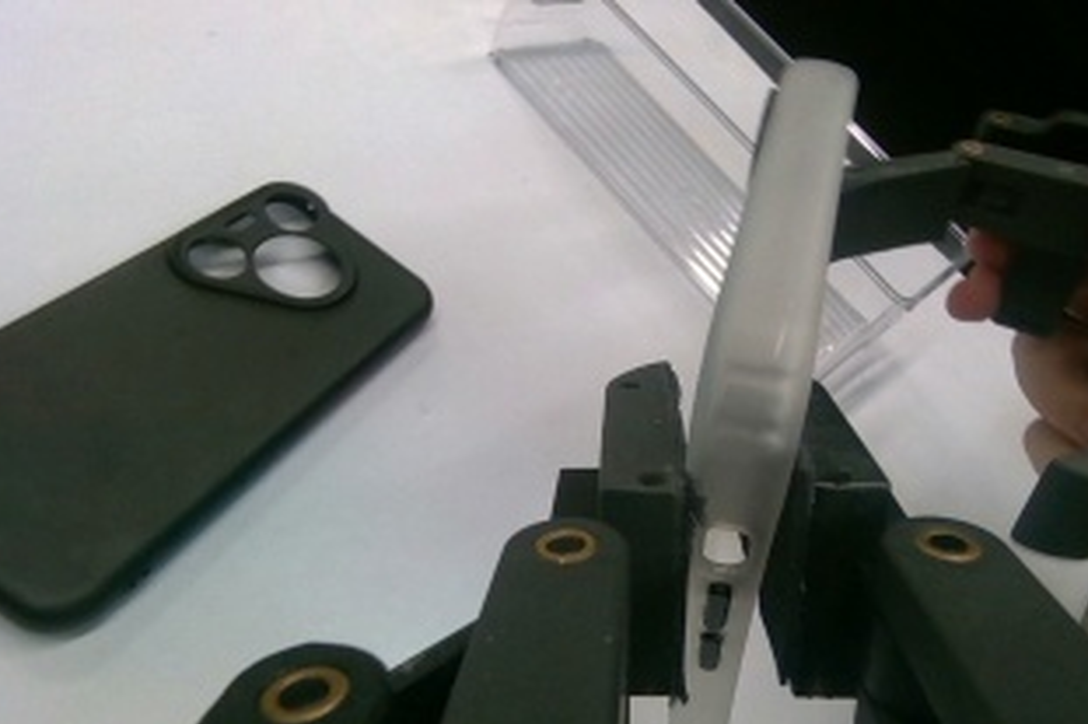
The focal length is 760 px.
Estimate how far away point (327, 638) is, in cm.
21.5
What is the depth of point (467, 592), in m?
0.241
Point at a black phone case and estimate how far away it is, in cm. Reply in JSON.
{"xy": [82, 428], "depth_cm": 20.5}
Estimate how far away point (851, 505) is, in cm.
7.8
